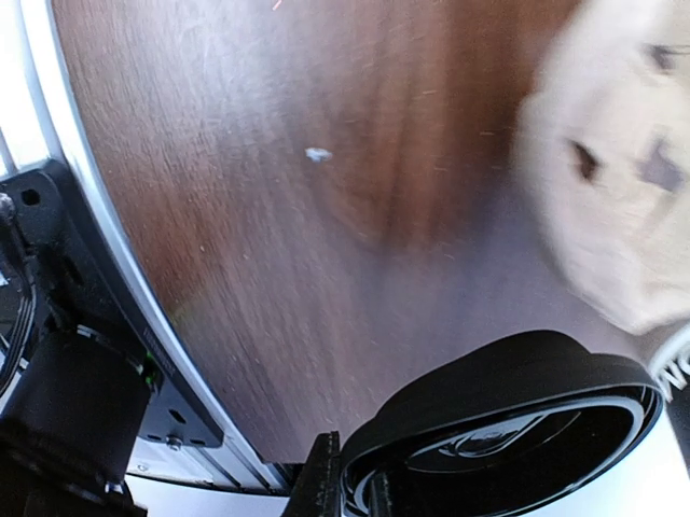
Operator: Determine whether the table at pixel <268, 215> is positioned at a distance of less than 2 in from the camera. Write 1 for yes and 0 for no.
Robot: 0
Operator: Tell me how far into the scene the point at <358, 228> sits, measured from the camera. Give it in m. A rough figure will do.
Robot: about 0.12 m
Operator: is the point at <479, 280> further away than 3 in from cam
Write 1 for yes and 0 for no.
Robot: 1
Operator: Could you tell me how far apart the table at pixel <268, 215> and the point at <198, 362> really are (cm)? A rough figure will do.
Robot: about 10 cm
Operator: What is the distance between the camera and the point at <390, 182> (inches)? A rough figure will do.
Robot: about 4 in
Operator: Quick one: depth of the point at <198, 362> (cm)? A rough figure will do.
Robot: about 17 cm
